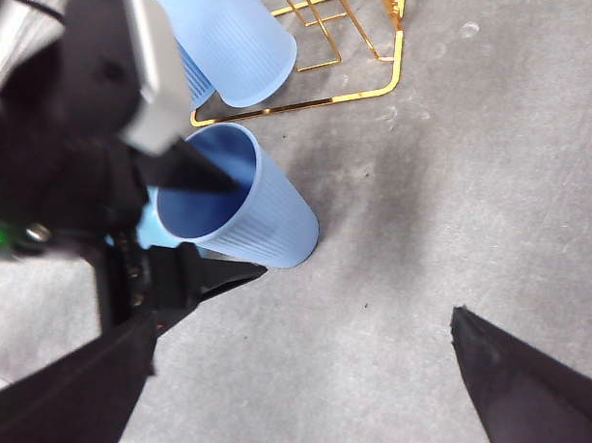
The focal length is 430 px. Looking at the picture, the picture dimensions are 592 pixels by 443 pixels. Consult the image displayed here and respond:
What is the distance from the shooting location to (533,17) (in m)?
0.318

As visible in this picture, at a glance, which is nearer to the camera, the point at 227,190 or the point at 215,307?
the point at 227,190

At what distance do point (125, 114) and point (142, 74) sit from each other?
0.60 inches

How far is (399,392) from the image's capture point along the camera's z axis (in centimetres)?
27.3

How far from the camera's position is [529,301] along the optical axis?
255 millimetres

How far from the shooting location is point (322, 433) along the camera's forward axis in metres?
0.288

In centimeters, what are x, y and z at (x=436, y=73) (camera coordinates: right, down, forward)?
(11.1, -11.7, 34.3)

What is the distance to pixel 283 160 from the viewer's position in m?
0.390

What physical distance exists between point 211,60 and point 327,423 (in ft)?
0.902

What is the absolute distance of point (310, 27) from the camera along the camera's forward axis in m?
0.433

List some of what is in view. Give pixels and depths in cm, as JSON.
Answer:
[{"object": "cup", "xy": [272, 231], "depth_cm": 27.9}]

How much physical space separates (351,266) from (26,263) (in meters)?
0.418

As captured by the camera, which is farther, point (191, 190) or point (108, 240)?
point (191, 190)

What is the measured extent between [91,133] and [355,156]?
22.8 centimetres

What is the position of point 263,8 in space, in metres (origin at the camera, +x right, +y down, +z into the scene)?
(-0.025, -0.165, 0.338)

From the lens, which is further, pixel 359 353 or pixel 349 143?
pixel 349 143

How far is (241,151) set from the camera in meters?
0.290

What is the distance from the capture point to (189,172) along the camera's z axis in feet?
0.815
